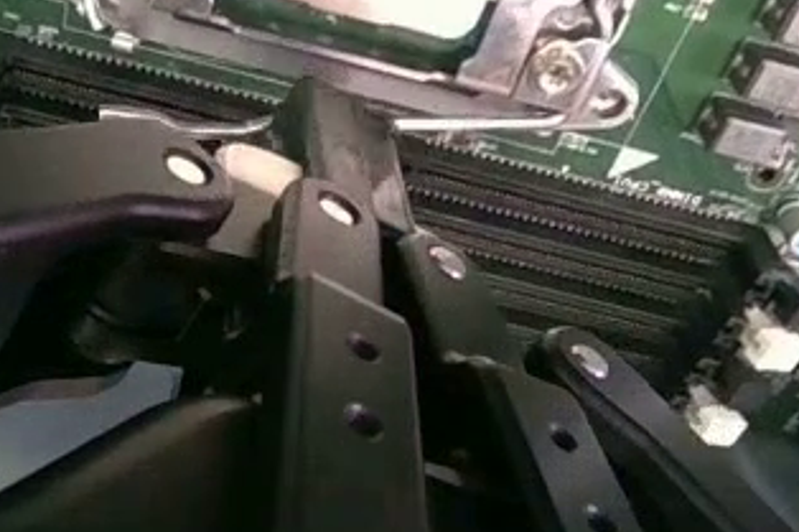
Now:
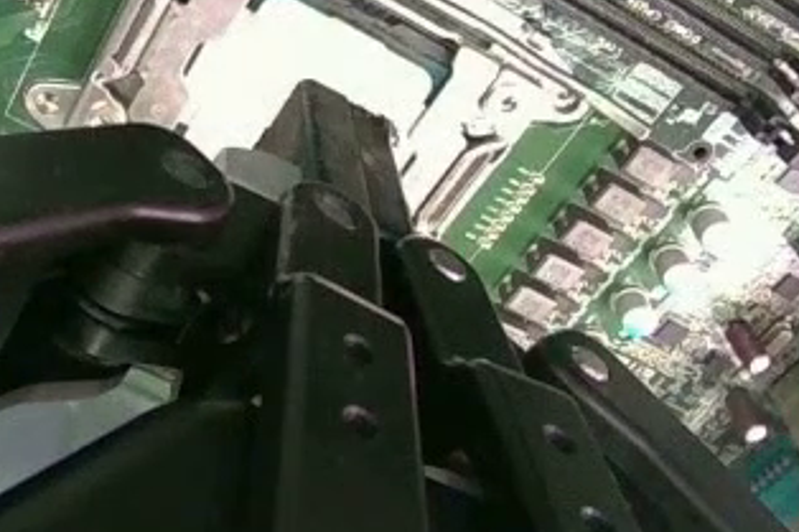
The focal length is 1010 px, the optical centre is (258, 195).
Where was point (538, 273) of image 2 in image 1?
[785, 37]
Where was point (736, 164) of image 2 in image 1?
out of view
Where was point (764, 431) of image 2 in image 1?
out of view
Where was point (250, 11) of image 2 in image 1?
out of view
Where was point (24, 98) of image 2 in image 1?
out of view
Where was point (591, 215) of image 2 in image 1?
out of view
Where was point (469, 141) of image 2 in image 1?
out of view
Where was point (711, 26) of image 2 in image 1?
out of view
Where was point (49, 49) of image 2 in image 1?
out of view
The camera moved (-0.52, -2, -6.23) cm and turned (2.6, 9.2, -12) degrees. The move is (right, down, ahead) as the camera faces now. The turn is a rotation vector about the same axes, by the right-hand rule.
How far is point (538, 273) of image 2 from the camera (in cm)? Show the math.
Match in image 1: (785, 37)
Lens distortion: small
Without the rotation = (785, 37) rotated by (-2.6, -9.2, 12) degrees = (607, 181)
Parallax in y = 181 − 273 = -92 px
Pixels from centre = 181 − 195 = -14 px
Depth = (focal length × move down − pixels from centre × move ahead) ÷ parallax = (1010 × (-2) − (-14) × (-6.23)) ÷ (-92) = (-2020 − 87.22) ÷ (-92) = -2107.22 ÷ (-92) = 22.9 cm
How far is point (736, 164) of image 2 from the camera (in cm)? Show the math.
Match in image 1: out of view, so can't triangulate
Depth ≈ 21.8 cm
